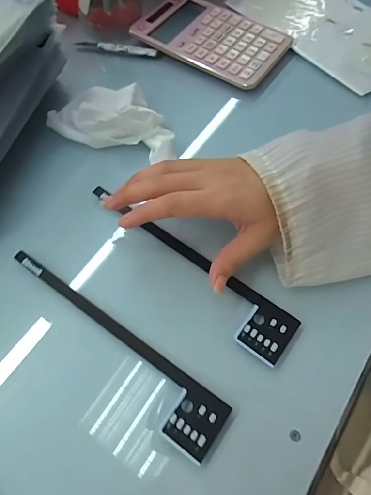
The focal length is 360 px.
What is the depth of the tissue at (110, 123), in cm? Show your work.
Edges: (47, 116), (174, 151)
Physical size ~ 13.9 cm
Apparent size = sqrt((174 - 47)**2 + (151 - 116)**2) = 132 px
Depth = focal length * physical size / apparent size = 360 * 13.9 / 132 = 37.9 cm
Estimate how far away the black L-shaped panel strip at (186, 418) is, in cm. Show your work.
Edges: (14, 257), (227, 418)
Physical size ~ 21.4 cm
Apparent size = sqrt((227 - 14)**2 + (418 - 257)**2) = 267 px
Depth = focal length * physical size / apparent size = 360 * 21.4 / 267 = 28.9 cm
